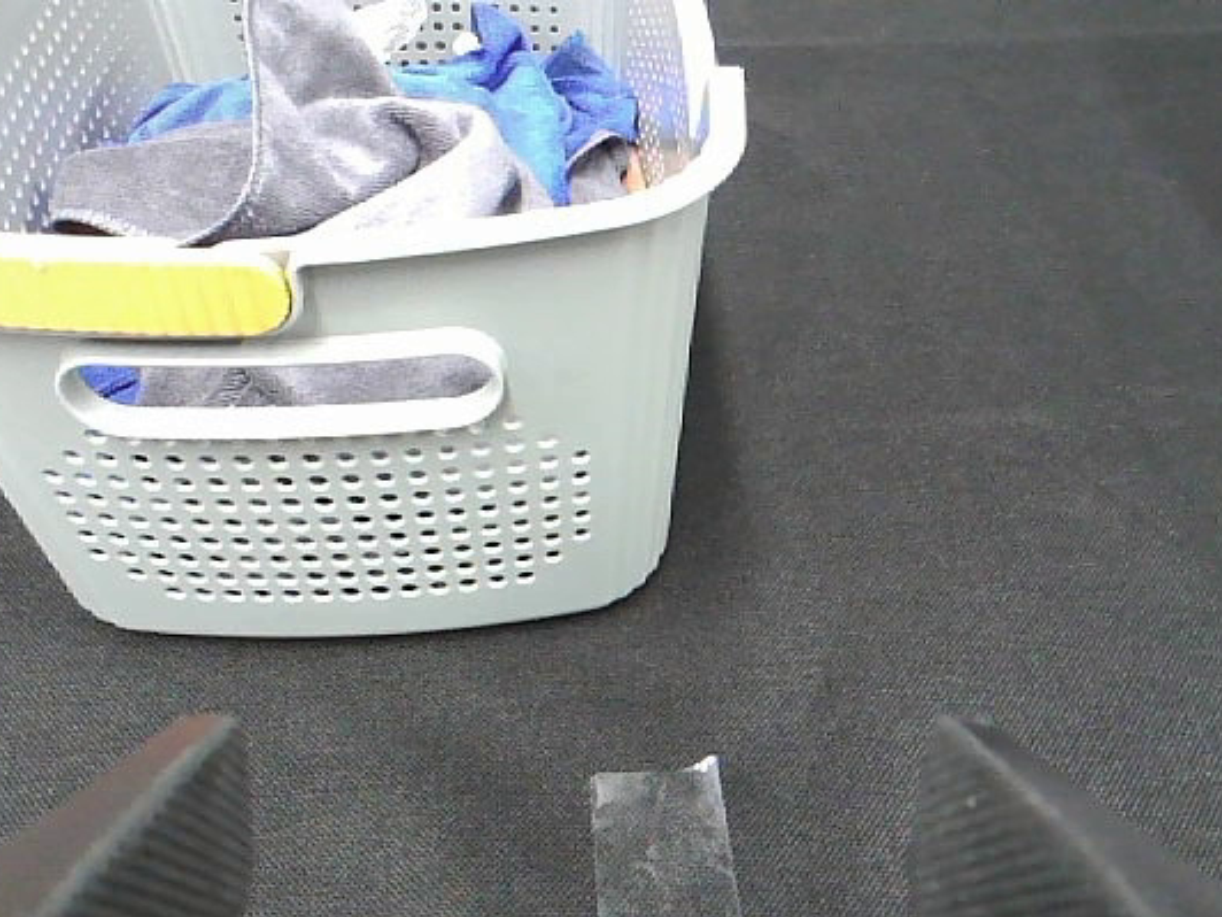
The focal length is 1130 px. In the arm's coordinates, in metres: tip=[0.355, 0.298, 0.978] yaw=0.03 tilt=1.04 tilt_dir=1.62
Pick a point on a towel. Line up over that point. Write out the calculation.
Towel: pixel (318, 139)
Spot straight below the gripper: below the image
Error right in the image ≈ -0.102 m
Error up in the image ≈ 0.327 m
Image right, in the arm's axes = (cos(yaw), sin(yaw)) = (cos(0.03), sin(0.03)) = (1.000, 0.030)
Image up, in the arm's axes = (-sin(yaw), cos(yaw)) = (-0.030, 1.000)
Move = error right · image right + error up · image up = -0.102 · (1.000, 0.030) + 0.327 · (-0.030, 1.000) = (-0.112, 0.324) m
Target = tip + move = (0.355, 0.298) + (-0.112, 0.324) = (0.243, 0.622) m
Length of the move = √((-0.112)² + 0.324²) = 0.343 m
Lined up to begin with (within 0.02 m)? 0.343 ≥ 0.02, so no
